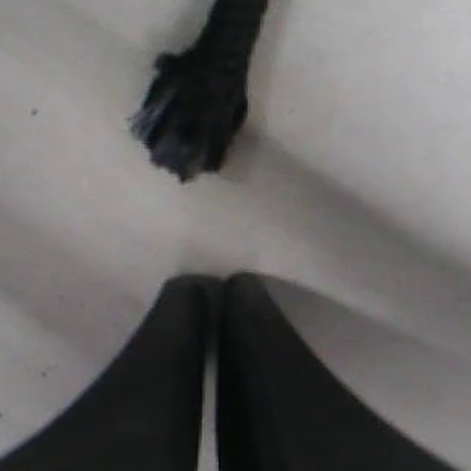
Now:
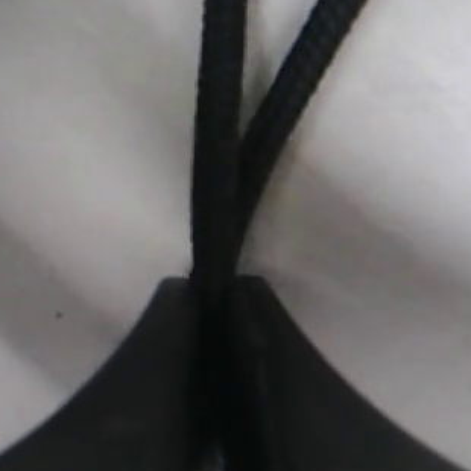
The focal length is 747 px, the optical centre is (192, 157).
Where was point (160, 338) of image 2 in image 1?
on the gripper
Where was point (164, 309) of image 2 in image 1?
on the gripper
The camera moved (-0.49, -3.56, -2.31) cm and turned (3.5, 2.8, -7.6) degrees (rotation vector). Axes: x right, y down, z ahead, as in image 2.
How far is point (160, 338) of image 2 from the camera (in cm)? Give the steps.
Same point in image 1: it moves with the camera, so can't triangulate
Estimated depth ≈ 9.4 cm
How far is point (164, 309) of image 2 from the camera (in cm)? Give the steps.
Same point in image 1: it moves with the camera, so can't triangulate
Estimated depth ≈ 10.3 cm
